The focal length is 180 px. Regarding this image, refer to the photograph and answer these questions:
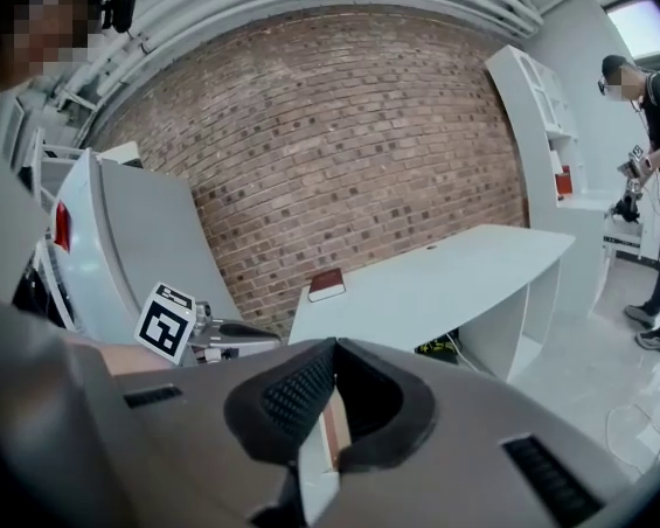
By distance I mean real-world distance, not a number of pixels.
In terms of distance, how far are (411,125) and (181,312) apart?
3.856 feet

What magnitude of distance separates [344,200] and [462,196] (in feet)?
2.421

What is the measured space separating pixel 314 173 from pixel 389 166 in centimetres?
39.3

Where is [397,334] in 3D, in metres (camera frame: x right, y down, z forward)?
(0.172, 0.185, 0.421)

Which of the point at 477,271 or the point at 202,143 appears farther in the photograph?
the point at 202,143

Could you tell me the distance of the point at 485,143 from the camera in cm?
76.1

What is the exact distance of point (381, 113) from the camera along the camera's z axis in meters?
0.722

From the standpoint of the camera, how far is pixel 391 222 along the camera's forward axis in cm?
88.6

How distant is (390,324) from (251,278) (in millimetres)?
769

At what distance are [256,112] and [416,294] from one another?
1.129 m

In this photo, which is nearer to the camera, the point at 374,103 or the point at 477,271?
the point at 477,271

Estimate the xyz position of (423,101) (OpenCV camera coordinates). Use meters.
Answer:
(0.535, -0.944, 0.695)

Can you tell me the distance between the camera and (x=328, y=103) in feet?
2.299

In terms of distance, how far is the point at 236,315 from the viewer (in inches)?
34.94

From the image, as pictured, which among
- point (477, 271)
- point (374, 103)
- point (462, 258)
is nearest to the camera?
point (477, 271)

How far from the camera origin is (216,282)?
81.0 cm

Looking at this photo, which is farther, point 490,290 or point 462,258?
point 462,258

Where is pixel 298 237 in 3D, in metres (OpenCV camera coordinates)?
(-0.163, -0.134, 0.888)

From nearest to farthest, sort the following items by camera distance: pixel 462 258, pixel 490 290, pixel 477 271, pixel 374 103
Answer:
pixel 490 290 < pixel 477 271 < pixel 462 258 < pixel 374 103

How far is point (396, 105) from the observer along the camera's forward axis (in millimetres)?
707

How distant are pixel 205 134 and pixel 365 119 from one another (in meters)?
0.876

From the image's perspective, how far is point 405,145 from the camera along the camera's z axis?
0.774 m

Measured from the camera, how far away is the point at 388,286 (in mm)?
665
